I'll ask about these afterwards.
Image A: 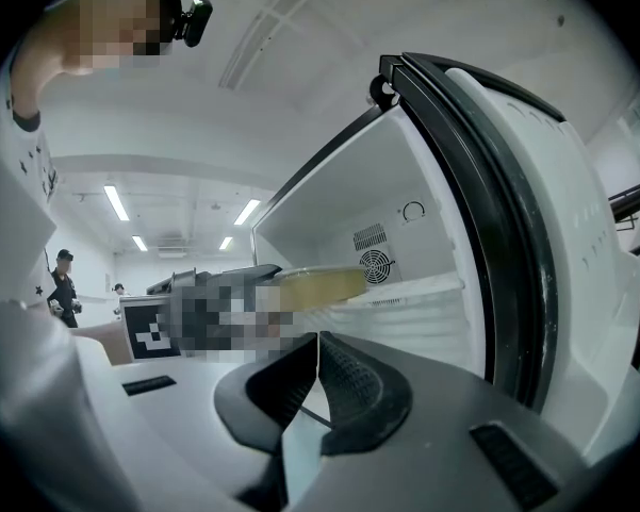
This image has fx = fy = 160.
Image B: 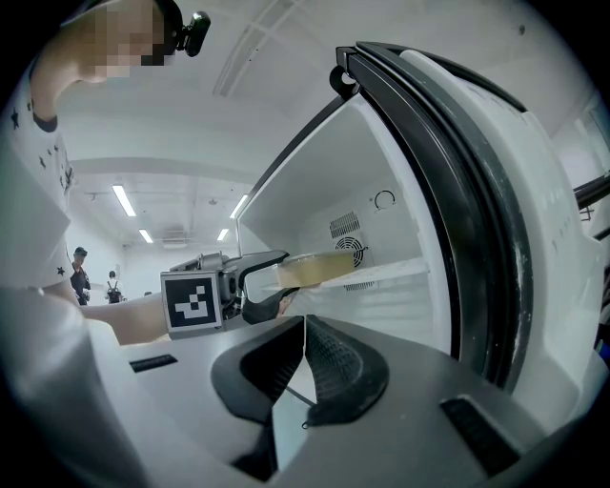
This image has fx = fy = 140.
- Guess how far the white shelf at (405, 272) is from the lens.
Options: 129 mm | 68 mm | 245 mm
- 129 mm
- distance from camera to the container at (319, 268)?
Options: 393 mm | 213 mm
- 213 mm
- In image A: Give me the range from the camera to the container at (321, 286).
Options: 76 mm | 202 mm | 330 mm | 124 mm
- 202 mm
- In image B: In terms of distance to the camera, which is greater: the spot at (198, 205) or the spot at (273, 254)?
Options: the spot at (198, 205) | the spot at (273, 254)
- the spot at (198, 205)
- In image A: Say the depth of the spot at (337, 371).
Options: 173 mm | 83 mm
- 83 mm
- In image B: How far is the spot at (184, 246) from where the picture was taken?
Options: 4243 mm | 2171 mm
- 4243 mm
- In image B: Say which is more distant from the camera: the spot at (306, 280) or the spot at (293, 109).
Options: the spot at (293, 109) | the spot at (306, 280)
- the spot at (293, 109)
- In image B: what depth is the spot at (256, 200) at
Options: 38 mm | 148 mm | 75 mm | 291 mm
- 291 mm
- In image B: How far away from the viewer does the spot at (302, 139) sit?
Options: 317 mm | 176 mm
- 176 mm
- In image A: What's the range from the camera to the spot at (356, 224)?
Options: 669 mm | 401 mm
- 401 mm
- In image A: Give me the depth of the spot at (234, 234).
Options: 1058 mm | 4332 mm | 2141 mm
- 4332 mm
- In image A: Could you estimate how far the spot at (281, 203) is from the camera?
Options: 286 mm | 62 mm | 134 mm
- 286 mm
